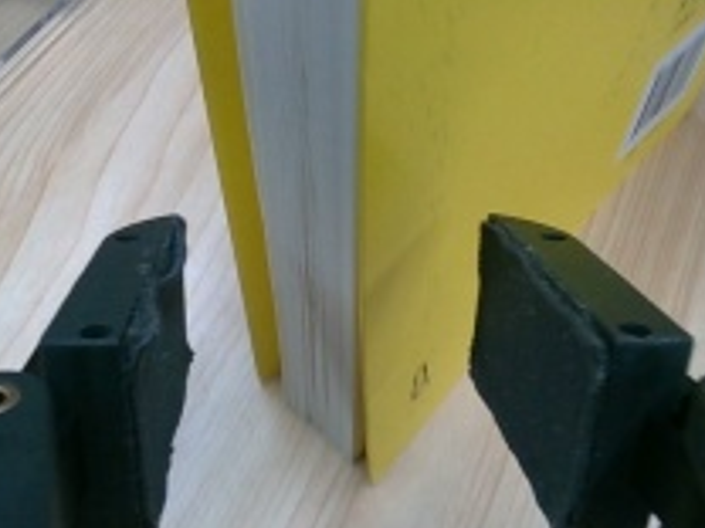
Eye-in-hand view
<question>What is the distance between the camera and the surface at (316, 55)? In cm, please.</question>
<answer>7.8 cm from the camera.</answer>
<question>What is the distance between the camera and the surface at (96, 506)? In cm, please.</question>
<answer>8.1 cm from the camera.</answer>
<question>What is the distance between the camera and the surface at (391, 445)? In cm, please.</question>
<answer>15.1 cm from the camera.</answer>
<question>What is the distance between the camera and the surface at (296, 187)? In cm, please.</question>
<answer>10.1 cm from the camera.</answer>
